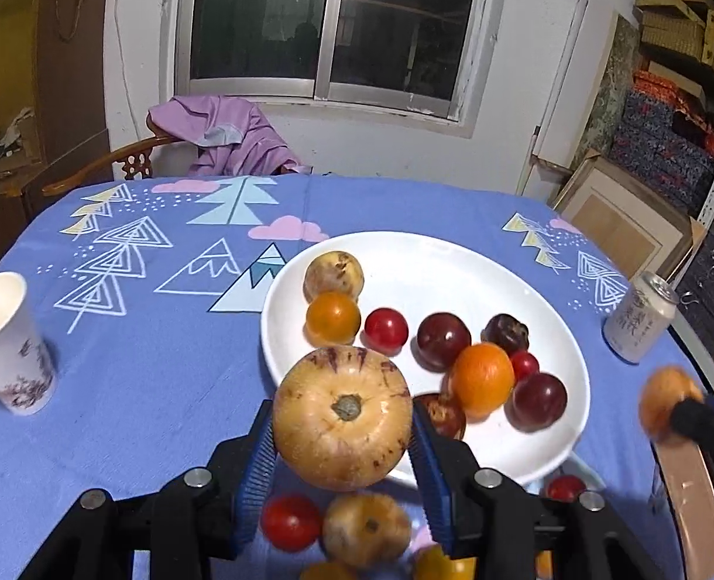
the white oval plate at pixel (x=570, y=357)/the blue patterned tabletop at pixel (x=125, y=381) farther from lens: white oval plate
